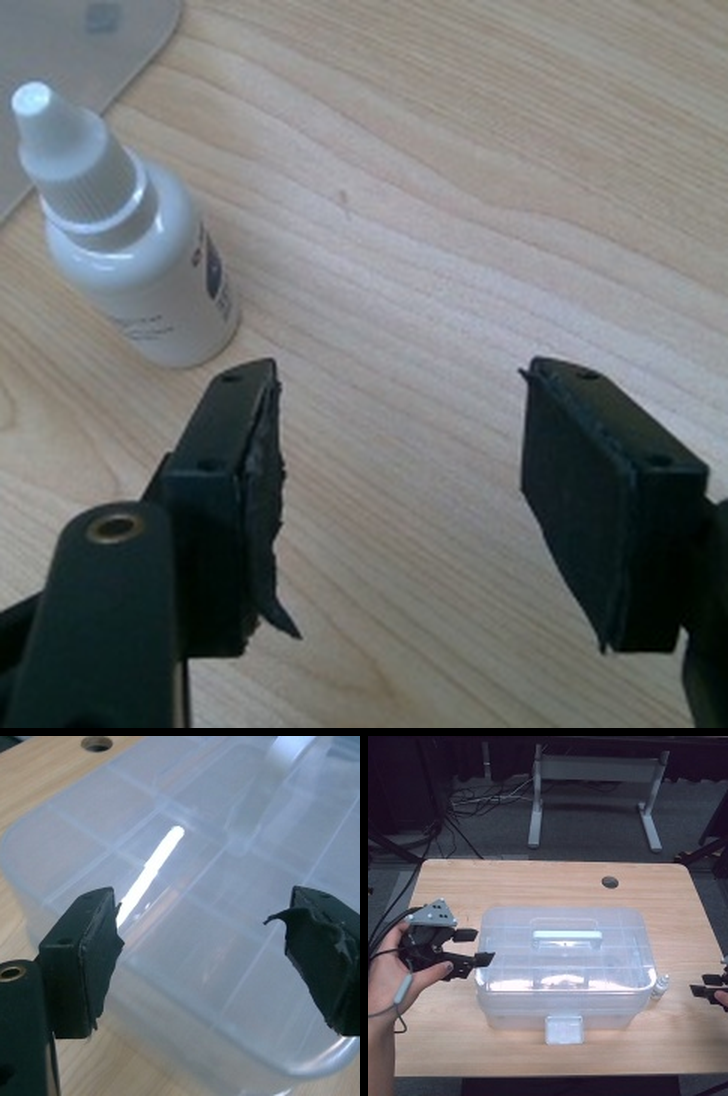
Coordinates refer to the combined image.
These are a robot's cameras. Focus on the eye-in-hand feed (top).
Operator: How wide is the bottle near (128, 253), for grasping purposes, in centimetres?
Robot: approx. 3.0 centimetres
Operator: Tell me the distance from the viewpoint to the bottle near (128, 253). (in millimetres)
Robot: approx. 127 millimetres
